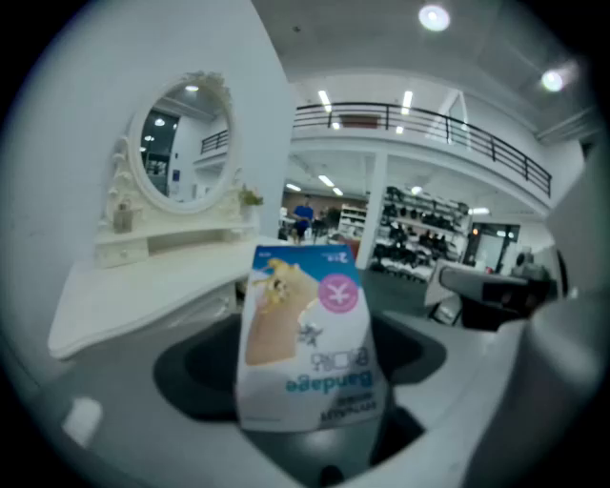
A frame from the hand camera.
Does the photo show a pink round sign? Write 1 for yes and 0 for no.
1
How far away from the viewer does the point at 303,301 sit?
0.3 feet.
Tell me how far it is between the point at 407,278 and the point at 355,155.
9.6 feet.
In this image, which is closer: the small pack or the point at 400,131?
The small pack.
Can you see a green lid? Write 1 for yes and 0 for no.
0
